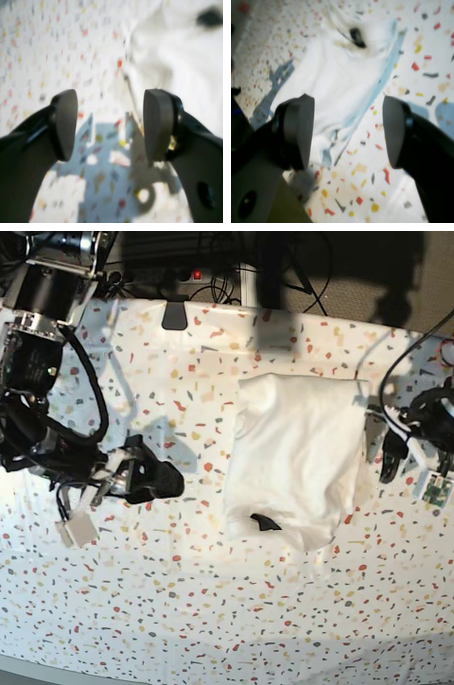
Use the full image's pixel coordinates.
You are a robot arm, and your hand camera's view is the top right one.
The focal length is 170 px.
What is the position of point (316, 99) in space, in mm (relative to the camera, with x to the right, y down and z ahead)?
(-49, -24, 327)

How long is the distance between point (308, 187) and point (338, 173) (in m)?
0.064

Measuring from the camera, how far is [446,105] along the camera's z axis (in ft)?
0.661

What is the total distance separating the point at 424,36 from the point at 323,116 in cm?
20.1

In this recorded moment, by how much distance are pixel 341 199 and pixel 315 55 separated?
0.913ft

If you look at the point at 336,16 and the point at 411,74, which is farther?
the point at 336,16

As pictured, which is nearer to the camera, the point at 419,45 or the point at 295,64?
the point at 419,45

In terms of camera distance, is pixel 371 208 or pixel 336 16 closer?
pixel 371 208

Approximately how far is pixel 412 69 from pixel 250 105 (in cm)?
40.9

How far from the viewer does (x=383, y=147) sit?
24.0 centimetres

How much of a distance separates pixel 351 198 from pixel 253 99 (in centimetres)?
35.4

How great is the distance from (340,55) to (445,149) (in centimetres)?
28.9

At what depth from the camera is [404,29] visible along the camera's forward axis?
0.837 feet

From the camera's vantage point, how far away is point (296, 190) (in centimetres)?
30.7

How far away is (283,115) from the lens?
0.270 feet

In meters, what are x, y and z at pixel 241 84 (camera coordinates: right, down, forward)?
(-0.299, -0.080, 0.506)

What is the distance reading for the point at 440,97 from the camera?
20.7 centimetres

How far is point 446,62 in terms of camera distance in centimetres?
21.2

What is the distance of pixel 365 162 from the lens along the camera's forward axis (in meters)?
0.254

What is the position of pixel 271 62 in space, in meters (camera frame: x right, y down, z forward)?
(-0.188, -0.129, 0.451)

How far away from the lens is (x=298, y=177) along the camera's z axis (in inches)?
12.28
